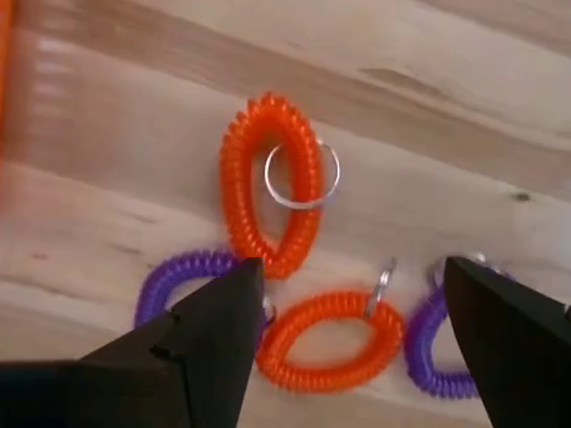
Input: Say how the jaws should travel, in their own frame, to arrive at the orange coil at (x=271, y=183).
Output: Approximately 28 mm left, 13 mm up and 39 mm forward.
